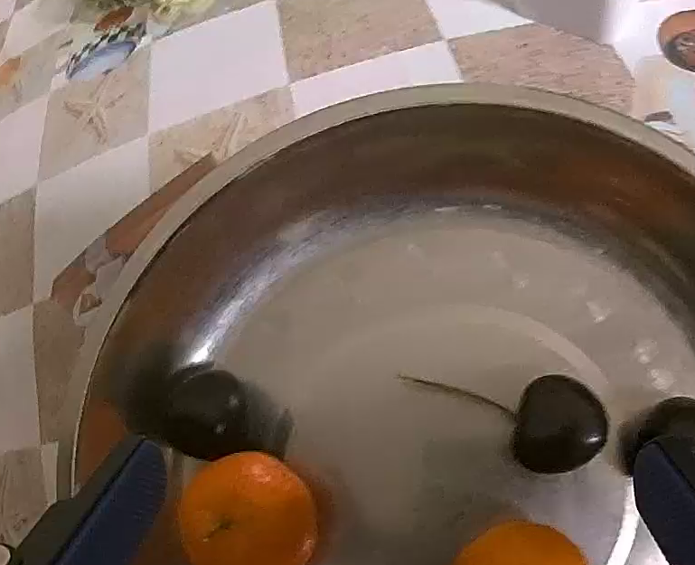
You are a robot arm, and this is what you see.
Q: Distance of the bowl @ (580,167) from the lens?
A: The depth of the bowl @ (580,167) is 15.7 cm.
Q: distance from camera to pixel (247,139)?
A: Pixel (247,139) is at a depth of 21.6 cm.
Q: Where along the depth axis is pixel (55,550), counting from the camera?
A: Pixel (55,550) appears at a camera distance of 6.9 cm.
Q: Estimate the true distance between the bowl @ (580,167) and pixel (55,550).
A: The 3D distance between the bowl @ (580,167) and pixel (55,550) comes to 16.5 cm.
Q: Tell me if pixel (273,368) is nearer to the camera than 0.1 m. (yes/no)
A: No.
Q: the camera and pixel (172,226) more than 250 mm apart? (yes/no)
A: No.
